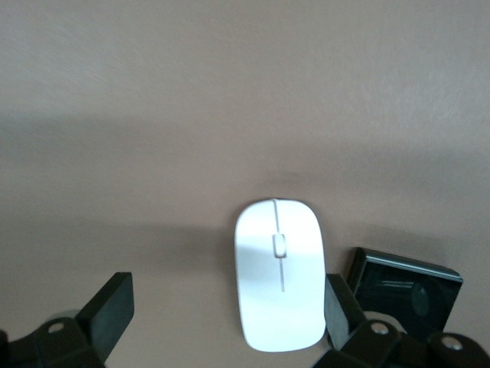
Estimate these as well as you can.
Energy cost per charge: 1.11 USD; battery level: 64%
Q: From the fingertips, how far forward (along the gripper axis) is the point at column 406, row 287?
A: 6.3 centimeters.
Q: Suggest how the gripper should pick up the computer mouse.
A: Grasp it gently by its two long sides, keeping pressure off the buttons and scroll wheel.
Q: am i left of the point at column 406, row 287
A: Yes.
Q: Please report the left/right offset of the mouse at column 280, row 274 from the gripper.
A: Right 3.0 centimeters.
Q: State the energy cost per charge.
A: The energy cost per charge is 1.11 USD.
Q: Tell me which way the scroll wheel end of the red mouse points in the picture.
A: The mouse is white; its wheel end points up.
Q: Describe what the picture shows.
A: A white computer mouse and a dark, glossy, boxy object rest on a plain greyish-beige surface, with black gripper fingers at the bottom corners.
